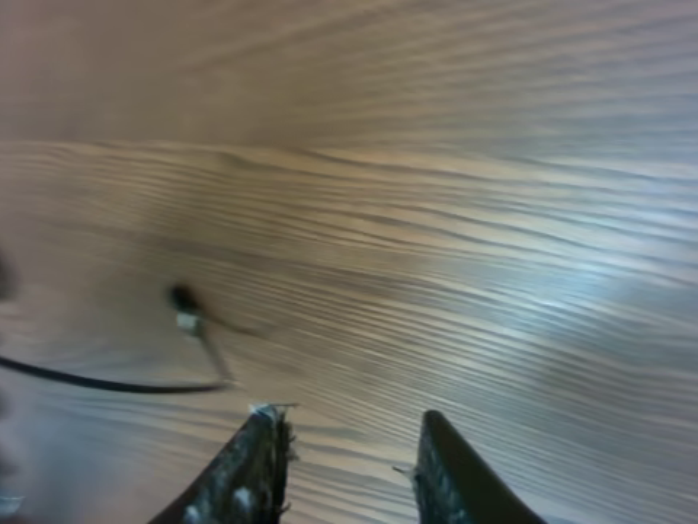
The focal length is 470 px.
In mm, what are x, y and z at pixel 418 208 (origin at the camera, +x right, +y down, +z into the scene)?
(39, -30, 265)

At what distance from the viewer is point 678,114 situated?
0.20 m

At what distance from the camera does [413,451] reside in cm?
25.7

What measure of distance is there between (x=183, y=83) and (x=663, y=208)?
33.4 cm

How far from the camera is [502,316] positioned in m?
0.24

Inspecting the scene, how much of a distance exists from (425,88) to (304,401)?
0.20m

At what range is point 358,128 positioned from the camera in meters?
0.29

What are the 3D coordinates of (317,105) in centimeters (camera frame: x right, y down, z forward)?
(-2.0, -10.0, 30.3)

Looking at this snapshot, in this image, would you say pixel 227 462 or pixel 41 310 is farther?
pixel 41 310

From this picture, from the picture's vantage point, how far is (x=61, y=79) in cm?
45.5

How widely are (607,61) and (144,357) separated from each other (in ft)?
1.19

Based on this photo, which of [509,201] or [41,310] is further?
[41,310]

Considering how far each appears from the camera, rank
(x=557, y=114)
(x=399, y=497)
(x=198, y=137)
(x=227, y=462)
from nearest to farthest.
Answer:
(x=227, y=462)
(x=557, y=114)
(x=399, y=497)
(x=198, y=137)

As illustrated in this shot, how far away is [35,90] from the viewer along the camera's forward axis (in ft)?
1.56

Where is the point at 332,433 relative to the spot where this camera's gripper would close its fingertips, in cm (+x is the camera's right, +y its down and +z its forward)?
(-1.2, 6.8, 18.8)

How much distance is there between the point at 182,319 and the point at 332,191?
15.3cm

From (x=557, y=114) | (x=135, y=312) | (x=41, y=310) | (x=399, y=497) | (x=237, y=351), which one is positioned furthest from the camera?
(x=41, y=310)

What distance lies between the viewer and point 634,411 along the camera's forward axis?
207 millimetres

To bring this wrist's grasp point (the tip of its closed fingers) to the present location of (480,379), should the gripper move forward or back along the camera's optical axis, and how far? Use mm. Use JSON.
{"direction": "forward", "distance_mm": 147}

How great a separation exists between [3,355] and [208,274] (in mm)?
289

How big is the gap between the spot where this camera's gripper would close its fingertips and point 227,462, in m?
0.03

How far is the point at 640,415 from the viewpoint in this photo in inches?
8.10

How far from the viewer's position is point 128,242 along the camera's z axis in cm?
38.8

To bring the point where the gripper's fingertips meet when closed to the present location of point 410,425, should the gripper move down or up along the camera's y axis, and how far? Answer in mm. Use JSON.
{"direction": "down", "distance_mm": 56}

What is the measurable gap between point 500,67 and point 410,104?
0.172ft

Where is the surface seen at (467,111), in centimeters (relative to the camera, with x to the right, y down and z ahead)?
(6.5, -8.2, 25.4)

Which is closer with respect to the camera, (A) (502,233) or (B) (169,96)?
(A) (502,233)
